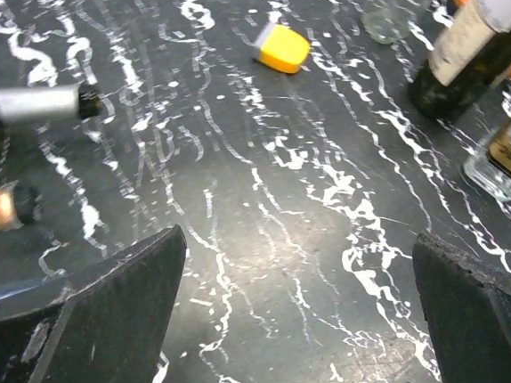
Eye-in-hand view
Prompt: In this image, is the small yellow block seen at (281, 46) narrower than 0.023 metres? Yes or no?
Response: no

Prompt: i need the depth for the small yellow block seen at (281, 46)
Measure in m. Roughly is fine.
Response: 0.41 metres

